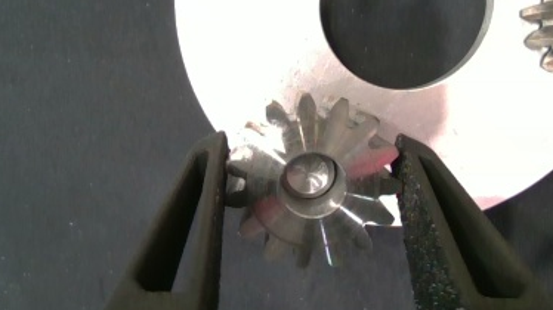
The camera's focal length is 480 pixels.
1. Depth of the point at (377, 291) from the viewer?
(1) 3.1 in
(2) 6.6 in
2
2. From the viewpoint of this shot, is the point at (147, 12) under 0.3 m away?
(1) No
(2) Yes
2
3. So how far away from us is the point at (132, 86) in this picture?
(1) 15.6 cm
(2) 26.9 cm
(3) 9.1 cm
1
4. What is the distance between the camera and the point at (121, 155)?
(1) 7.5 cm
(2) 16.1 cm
2
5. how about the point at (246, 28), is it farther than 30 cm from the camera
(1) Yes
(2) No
2
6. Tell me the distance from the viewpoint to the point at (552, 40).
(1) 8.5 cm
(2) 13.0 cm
2
